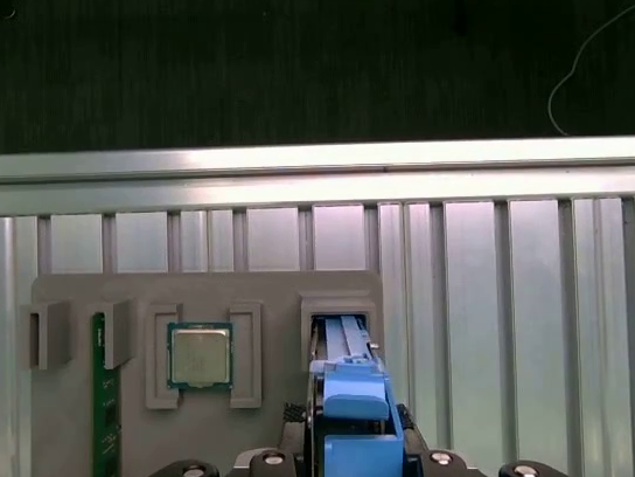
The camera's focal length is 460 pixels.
1. Looking at the processor chip, how wide is it? In cm, please.
4cm
2. How far from the camera would you say the disk is? In cm, please.
13cm
3. Could you estimate how far the processor chip is from the camera? In cm, please.
26cm
4. Say the depth of the green memory stick. In cm, please.
25cm
